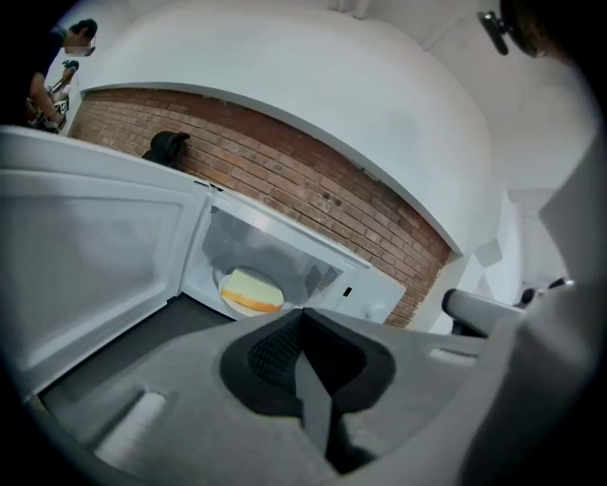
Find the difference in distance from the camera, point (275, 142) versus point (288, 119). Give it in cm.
Approx. 9.4 centimeters
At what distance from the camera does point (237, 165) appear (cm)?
Approx. 65.5 centimeters
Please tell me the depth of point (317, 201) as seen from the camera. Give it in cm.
Approx. 72.4 centimeters
